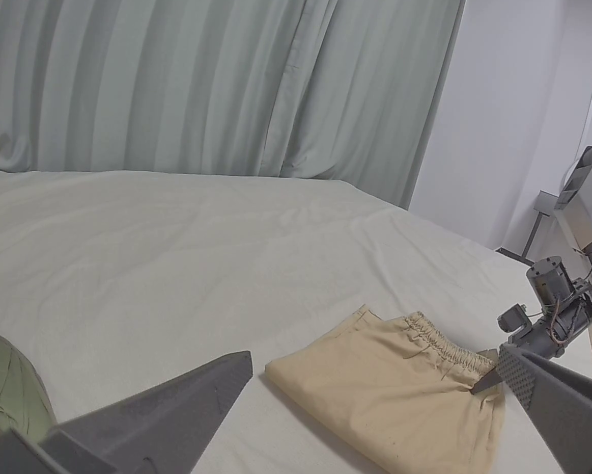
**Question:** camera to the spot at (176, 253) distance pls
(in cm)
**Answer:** 53.7 centimetres.

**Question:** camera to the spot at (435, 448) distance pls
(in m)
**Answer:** 0.195 metres.

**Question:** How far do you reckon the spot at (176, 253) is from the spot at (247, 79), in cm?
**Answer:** 92.9 centimetres.

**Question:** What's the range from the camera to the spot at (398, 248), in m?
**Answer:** 0.767 metres.

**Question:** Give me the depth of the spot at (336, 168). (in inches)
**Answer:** 63.9 inches.

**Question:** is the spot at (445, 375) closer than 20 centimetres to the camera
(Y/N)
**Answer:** N.

